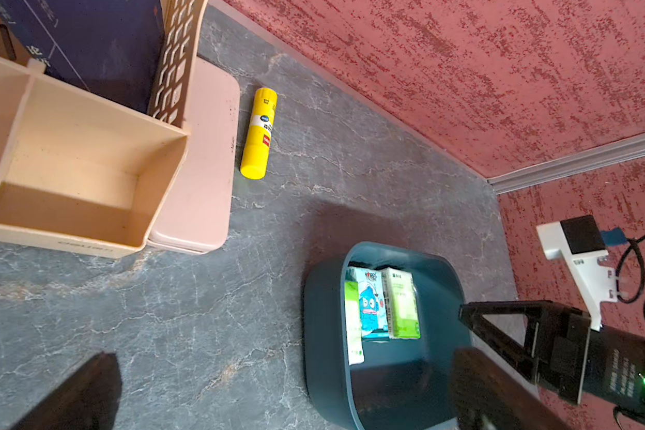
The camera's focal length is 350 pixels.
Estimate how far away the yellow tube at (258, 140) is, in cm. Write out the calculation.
Actual span ~ 9.8 cm
Edge pixels: (251, 179), (268, 88)
Span in pixels = sqrt((268 - 251)**2 + (179 - 88)**2) = 93 px
Depth = focal length * actual span / span in pixels = 350 * 9.8 / 93 = 36.9 cm
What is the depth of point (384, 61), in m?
0.533
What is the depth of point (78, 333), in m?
0.230
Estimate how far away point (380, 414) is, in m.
0.362
